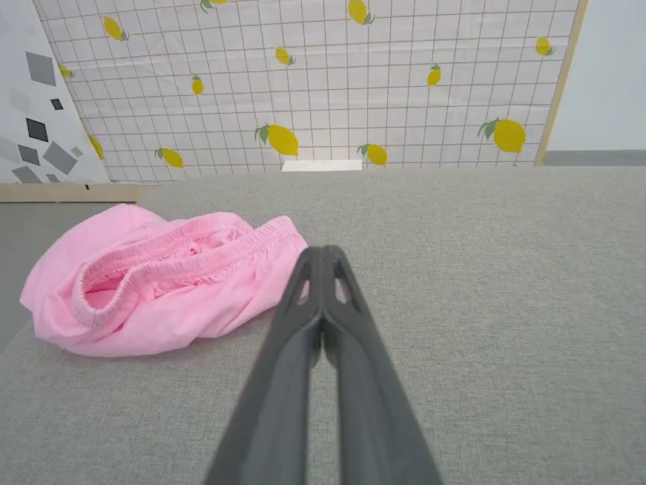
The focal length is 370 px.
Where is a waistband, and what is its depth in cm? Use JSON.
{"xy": [249, 238], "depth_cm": 31.0}
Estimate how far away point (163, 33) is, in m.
0.88
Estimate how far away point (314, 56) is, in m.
0.88
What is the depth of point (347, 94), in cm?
92.3
